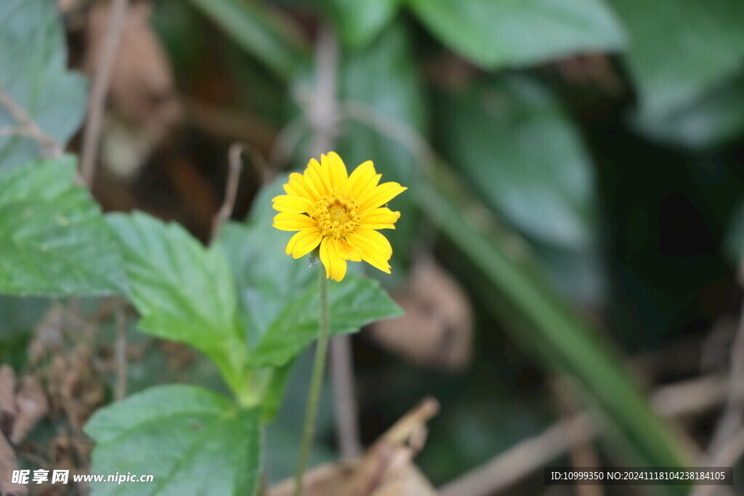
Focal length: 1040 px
| the blade of grass seen at (549, 320) depth (from camera) (mm) | 247 |
| the yellow petal seen at (380, 195) depth (from camera) (mm) | 157 |
| camera range to the serrated leaf seen at (290, 290) (mm) | 181 |
| the thin twig seen at (324, 144) z distance from camera (mm) | 241 |
| the dry brown leaf seen at (430, 320) camera range (mm) | 248 |
